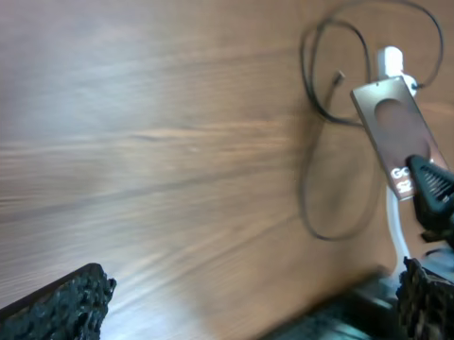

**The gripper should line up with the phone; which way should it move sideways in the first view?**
right

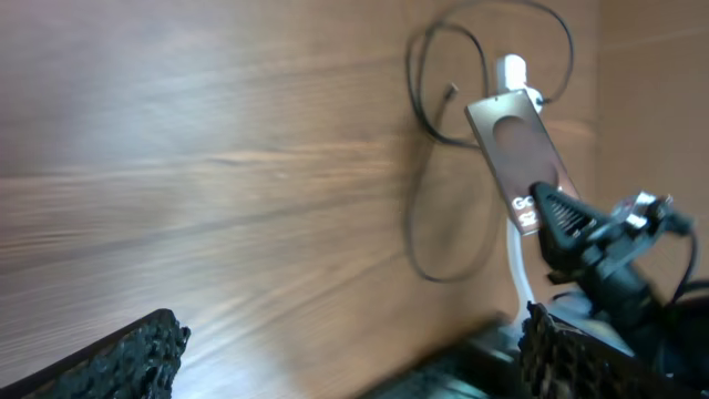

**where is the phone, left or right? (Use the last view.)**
right

